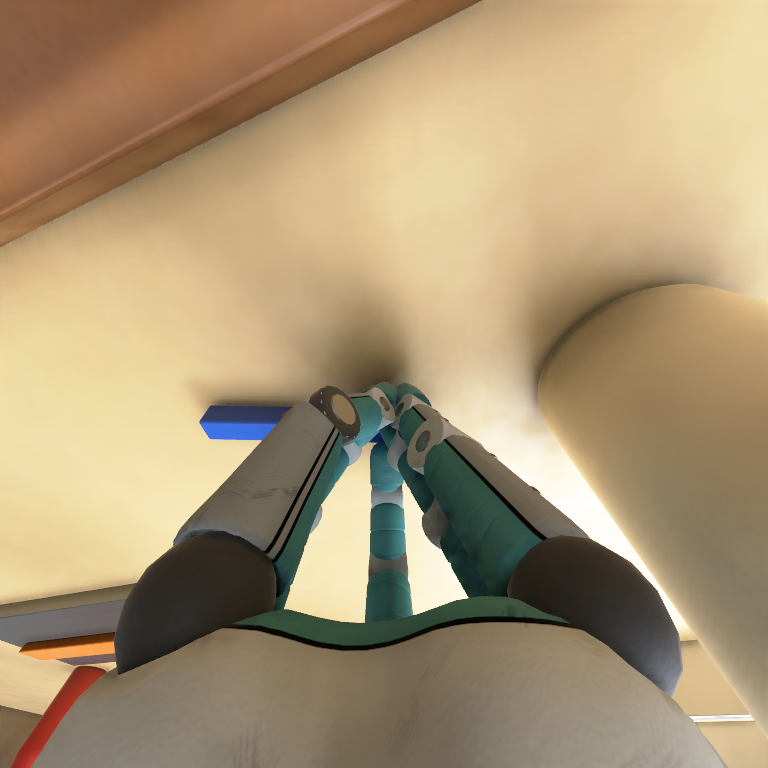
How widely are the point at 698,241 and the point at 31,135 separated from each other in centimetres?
23.7

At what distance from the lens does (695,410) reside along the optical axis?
79 millimetres

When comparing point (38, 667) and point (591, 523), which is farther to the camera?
point (38, 667)

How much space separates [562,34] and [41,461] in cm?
35.0

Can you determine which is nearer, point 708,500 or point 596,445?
point 708,500

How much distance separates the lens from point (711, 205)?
10.8 centimetres

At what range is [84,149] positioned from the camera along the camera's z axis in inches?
3.43

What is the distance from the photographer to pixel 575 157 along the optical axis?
3.97 inches

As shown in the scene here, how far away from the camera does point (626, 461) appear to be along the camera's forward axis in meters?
0.092

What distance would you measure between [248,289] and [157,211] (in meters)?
0.042

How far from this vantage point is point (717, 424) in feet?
0.242

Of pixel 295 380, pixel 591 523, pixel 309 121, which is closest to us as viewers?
pixel 309 121

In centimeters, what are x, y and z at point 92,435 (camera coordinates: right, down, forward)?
(-18.7, 3.3, 18.0)

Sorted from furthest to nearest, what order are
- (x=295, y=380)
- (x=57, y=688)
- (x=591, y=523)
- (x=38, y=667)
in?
1. (x=57, y=688)
2. (x=38, y=667)
3. (x=591, y=523)
4. (x=295, y=380)

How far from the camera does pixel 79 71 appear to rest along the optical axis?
78 mm

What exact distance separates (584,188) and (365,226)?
84 mm

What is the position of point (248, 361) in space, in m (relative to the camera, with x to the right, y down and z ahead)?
(-0.072, -0.012, 0.149)

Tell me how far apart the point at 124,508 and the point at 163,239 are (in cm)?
22.1

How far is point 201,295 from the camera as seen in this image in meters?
0.130

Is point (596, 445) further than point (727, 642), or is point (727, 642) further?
point (596, 445)

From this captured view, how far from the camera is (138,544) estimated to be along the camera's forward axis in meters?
0.251

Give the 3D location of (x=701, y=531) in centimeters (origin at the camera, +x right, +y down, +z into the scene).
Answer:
(7.9, 3.7, 7.0)

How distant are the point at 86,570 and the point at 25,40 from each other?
15.71 inches
